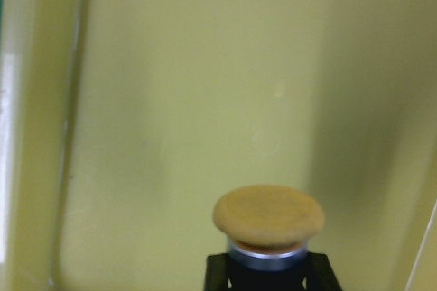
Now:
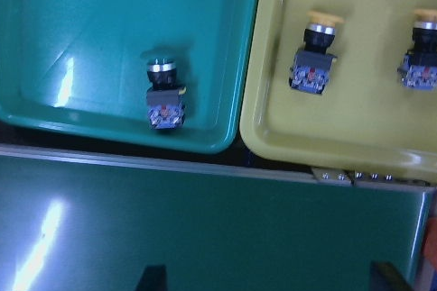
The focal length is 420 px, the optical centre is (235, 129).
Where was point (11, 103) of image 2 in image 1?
out of view
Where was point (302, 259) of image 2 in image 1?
out of view
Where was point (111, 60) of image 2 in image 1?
out of view
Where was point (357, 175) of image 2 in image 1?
out of view
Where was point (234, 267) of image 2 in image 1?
out of view
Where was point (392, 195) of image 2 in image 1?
out of view
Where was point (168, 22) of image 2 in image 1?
out of view
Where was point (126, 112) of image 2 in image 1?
out of view
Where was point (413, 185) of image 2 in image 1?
out of view
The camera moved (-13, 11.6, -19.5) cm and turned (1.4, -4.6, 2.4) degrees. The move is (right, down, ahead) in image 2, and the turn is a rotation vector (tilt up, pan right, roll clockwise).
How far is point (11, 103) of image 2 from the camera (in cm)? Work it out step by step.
Match in image 1: out of view, so can't triangulate
Depth by eye ~ 42.9 cm
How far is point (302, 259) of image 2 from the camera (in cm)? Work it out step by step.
Match in image 1: out of view, so can't triangulate
Depth by eye ~ 40.8 cm
